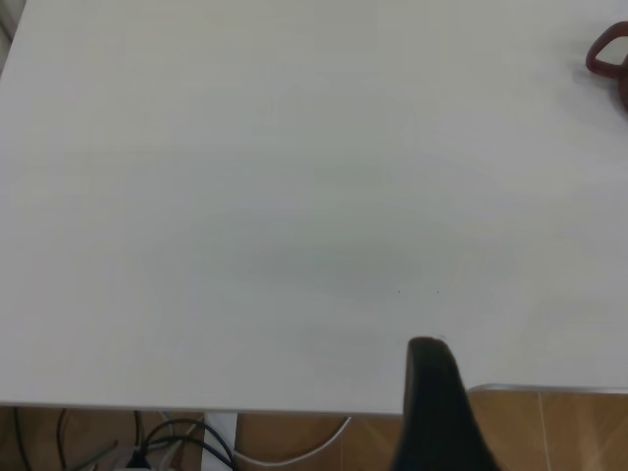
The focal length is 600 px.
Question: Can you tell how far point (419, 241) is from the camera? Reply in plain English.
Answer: The camera is separated from point (419, 241) by 20.6 in.

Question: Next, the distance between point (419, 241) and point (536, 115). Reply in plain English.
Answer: The distance separating point (419, 241) and point (536, 115) is roughly 6.9 in.

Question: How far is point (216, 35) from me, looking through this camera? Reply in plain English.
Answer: The range from the camera to point (216, 35) is 24.6 in.

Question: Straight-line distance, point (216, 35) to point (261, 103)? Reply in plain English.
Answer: In the real scene, point (216, 35) and point (261, 103) are separated by 3.9 in, point to point.

